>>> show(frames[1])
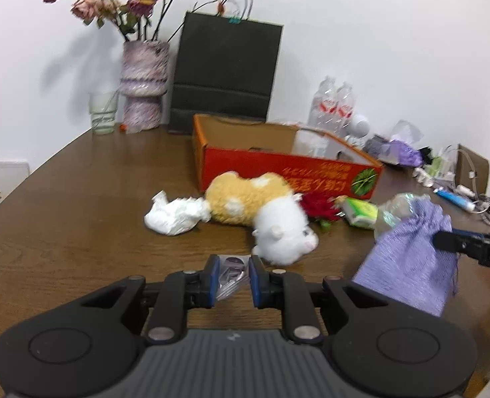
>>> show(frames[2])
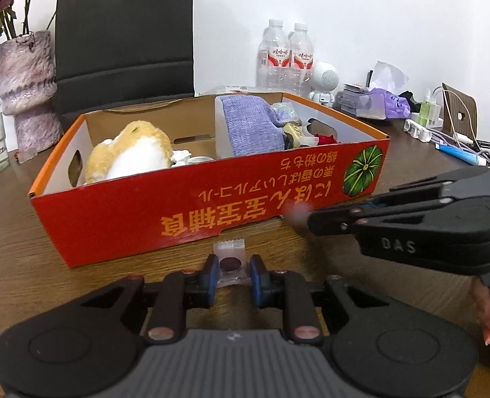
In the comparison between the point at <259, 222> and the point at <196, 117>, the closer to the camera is the point at <259, 222>.
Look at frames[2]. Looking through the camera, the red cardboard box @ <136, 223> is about 16.0 cm away.
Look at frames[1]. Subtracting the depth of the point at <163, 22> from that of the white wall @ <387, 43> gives 11.0 cm.
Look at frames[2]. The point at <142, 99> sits 39.3 cm from the camera.
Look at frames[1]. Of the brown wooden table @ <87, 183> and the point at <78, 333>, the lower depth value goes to the point at <78, 333>.
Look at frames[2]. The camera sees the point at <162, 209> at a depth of 16.3 cm.
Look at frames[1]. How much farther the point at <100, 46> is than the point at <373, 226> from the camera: 21.3 cm.
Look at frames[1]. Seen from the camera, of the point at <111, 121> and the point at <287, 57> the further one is the point at <287, 57>.
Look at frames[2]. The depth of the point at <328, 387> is 4.0 cm.
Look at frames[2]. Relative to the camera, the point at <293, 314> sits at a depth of 7.0 cm.
